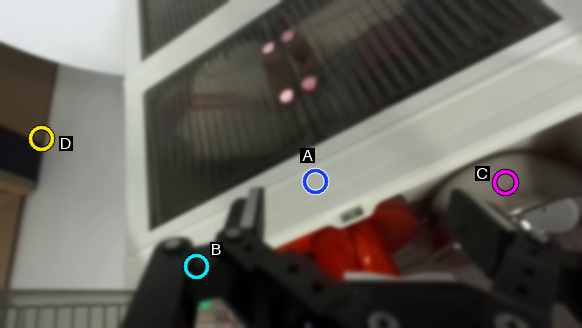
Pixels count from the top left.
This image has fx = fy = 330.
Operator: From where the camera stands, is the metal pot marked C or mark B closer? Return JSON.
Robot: {"answer": "mark B"}
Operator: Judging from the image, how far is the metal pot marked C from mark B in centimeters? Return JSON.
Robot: {"answer_cm": 31.1}
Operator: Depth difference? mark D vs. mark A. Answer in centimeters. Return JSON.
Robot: {"answer_cm": 92.1}
